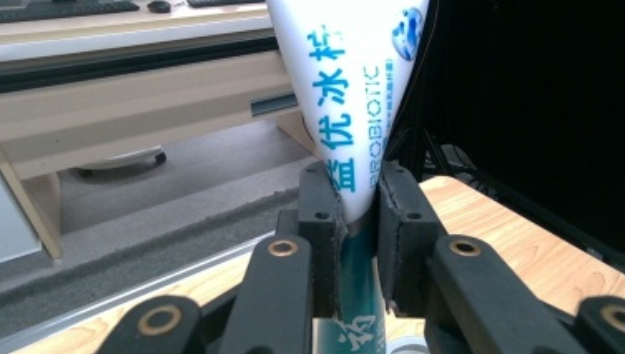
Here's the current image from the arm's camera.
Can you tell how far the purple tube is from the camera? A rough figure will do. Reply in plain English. This photo doesn't show any purple tube.
Where in the image do you see a tube, and how far from the camera (in cm)? column 346, row 97, 8 cm
I want to know how far the surface at column 0, row 95 is from the camera. A rough figure will do. Reply in plain English. Judging by eye, the surface at column 0, row 95 is 100 cm from the camera.
